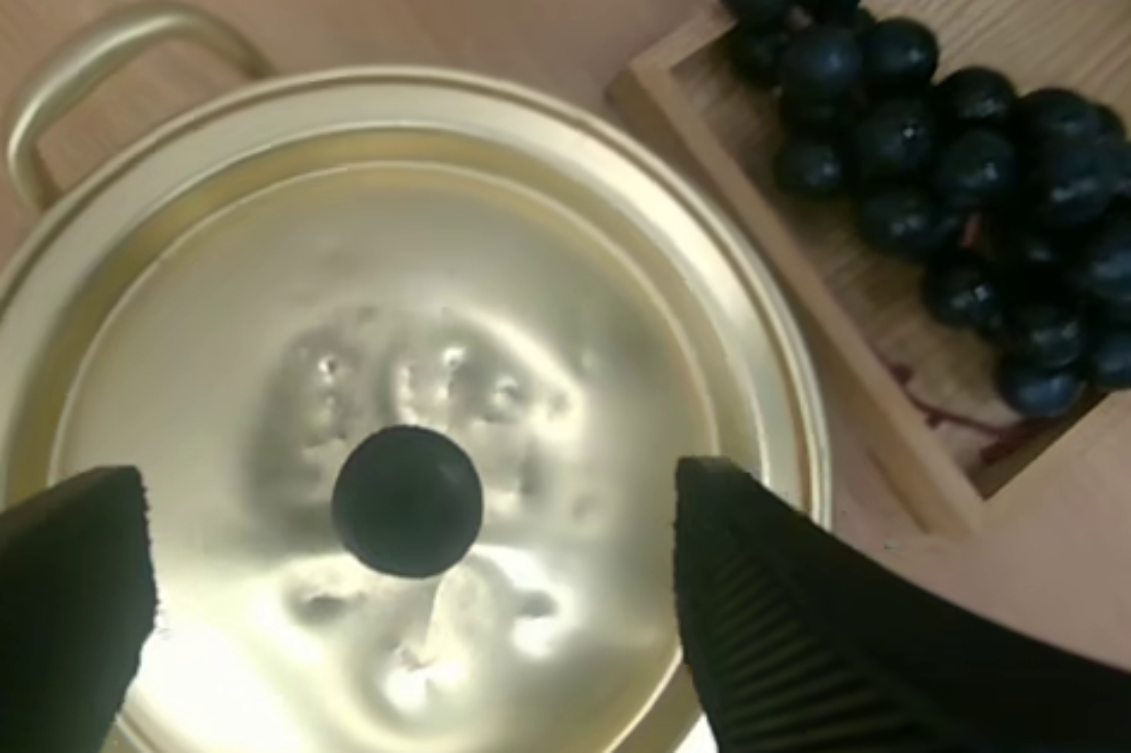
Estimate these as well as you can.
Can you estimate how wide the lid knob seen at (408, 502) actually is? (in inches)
1.0in
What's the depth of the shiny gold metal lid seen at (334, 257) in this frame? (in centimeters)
18.5cm
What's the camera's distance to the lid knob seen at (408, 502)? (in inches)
6.0in
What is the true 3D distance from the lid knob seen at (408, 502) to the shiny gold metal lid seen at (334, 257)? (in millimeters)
55mm
